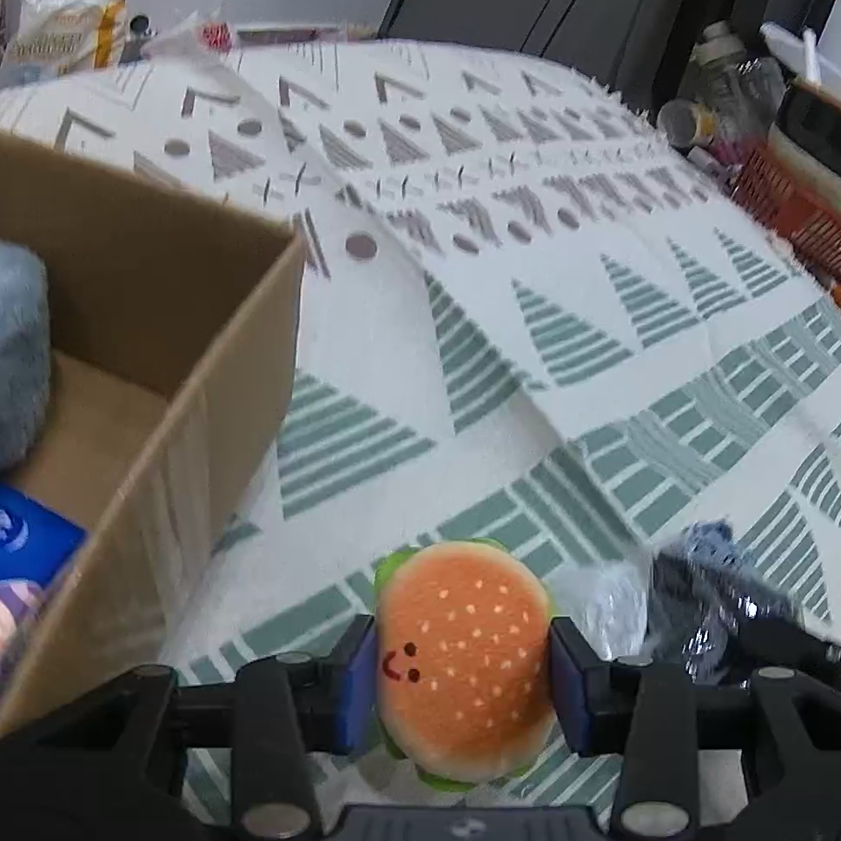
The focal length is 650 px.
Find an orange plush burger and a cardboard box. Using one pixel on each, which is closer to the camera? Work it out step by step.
Orange plush burger: pixel (465, 707), depth ≈ 12.6 cm
Cardboard box: pixel (170, 291), depth ≈ 18.6 cm
Compare the depths: 12.6 < 18.6
Closer to the camera: orange plush burger
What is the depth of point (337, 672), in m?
0.106
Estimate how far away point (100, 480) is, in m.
0.194
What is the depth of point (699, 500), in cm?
28.5
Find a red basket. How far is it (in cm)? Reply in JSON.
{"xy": [769, 193], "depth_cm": 52.7}
